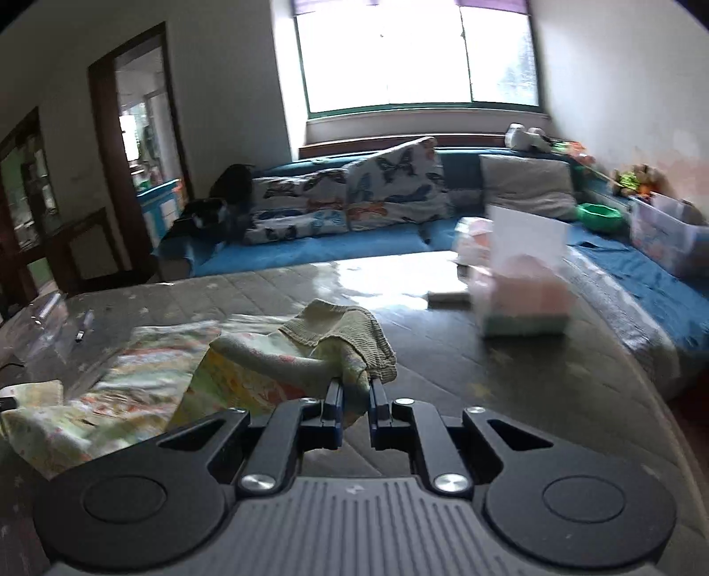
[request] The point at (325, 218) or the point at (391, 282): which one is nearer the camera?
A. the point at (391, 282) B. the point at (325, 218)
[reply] A. the point at (391, 282)
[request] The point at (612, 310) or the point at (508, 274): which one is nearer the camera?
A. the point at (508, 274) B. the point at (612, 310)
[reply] A. the point at (508, 274)
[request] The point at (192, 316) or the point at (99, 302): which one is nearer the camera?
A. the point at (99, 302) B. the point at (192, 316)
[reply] B. the point at (192, 316)
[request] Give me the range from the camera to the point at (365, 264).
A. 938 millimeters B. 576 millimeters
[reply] B. 576 millimeters
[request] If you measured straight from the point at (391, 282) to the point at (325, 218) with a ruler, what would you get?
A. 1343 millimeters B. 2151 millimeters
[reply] A. 1343 millimeters
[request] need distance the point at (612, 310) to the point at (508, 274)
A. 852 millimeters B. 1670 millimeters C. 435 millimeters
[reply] A. 852 millimeters
